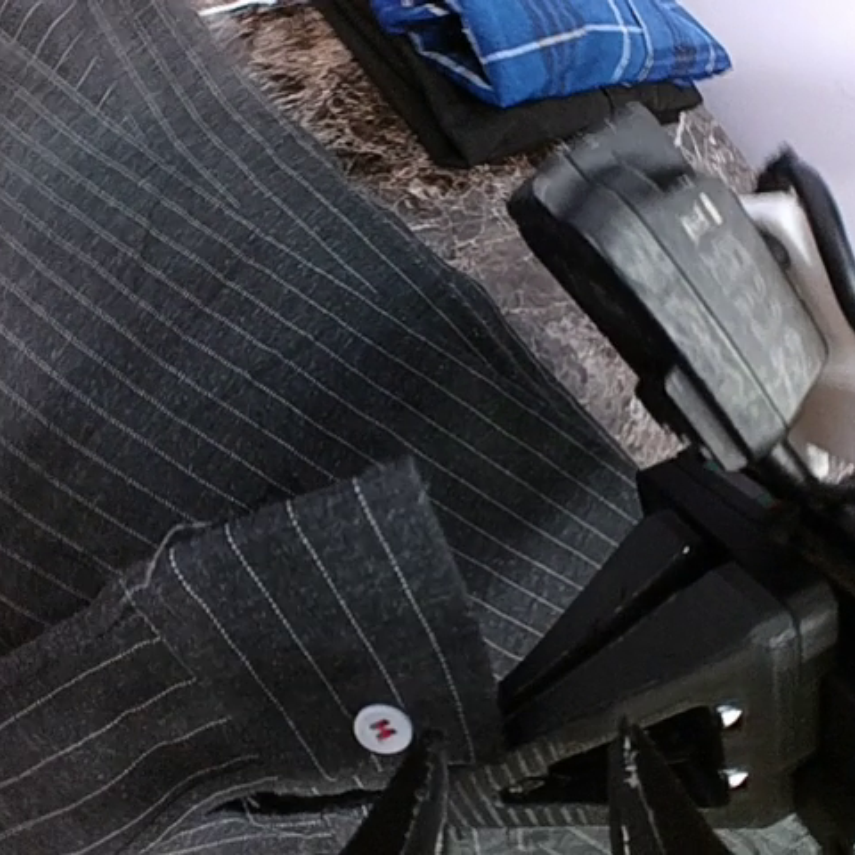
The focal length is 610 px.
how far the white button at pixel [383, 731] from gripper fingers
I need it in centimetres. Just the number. 3.3
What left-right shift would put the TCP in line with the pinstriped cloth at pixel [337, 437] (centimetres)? 5.9 to the left
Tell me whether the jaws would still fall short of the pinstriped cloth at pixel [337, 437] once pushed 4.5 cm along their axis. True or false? True
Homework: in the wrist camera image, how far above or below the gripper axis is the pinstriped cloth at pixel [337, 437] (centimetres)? 0.9 up
